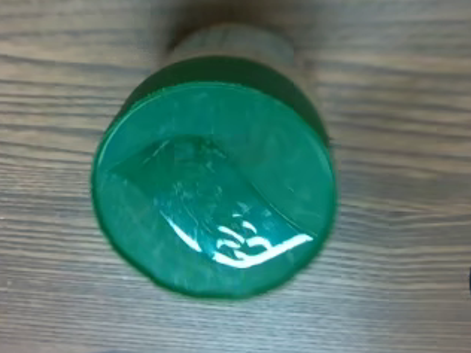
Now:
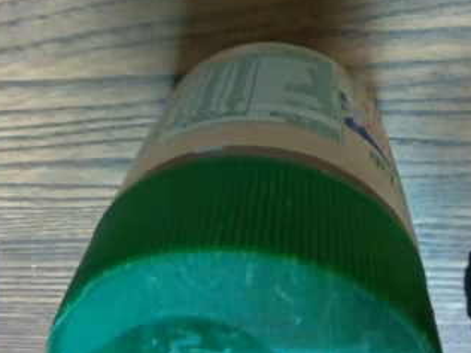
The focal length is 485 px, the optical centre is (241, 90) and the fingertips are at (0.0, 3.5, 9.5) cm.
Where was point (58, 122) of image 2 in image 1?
[53, 95]
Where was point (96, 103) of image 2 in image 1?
[87, 83]
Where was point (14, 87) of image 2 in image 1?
[25, 63]
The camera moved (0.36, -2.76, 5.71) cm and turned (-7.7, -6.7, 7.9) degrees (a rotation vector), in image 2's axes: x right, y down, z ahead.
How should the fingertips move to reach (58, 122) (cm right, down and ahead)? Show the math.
In image 1: (53, 95)
Lens distortion: small
Corrected for the turn = (53, 95) rotated by (7.7, 6.7, -7.9) degrees = (113, 52)
Disparity in y = 52 − 122 = -70 px
Pixels from centre = 52 − 90 = -38 px
Depth = (focal length × move down − pixels from centre × move ahead) / disparity = (485 × (-2.76) − (-38) × 5.71) / (-70) = (-1338.6 − (-216.98)) / (-70) = -1121.62 / (-70) = 16.0 cm
Right of the camera = (x − centre x) × depth / focal length = (58 − 241) × 16.0 / 485 = -6.0 cm
Down from the camera = (y − centre y) × depth / focal length = (122 − 90) × 16.0 / 485 = 1.1 cm
From the fingertips = (right, down, depth) − fingertips = (-6.0, 1.1, 16.0) − (0.0, 3.5, 9.5) = (-6.0, -2.4, 6.5) cm
Would closing now pinch that exact spot? no
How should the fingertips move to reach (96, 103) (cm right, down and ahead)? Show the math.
In image 1: (87, 83)
Lens distortion: small
Corrected for the turn = (87, 83) rotated by (7.7, 6.7, -7.9) degrees = (142, 36)
Disparity in y = 36 − 103 = -67 px
Pixels from centre = 36 − 90 = -54 px
Depth = (focal length × move down − pixels from centre × move ahead) / disparity = (485 × (-2.76) − (-54) × 5.71) / (-67) = (-1338.6 − (-308.34)) / (-67) = -1030.26 / (-67) = 15.4 cm
Right of the camera = (x − centre x) × depth / focal length = (96 − 241) × 15.4 / 485 = -4.6 cm
Down from the camera = (y − centre y) × depth / focal length = (103 − 90) × 15.4 / 485 = 0.4 cm
From the fingertips = (right, down, depth) − fingertips = (-4.6, 0.4, 15.4) − (0.0, 3.5, 9.5) = (-4.6, -3.1, 5.9) cm
Would closing now pinch that exact spot? no
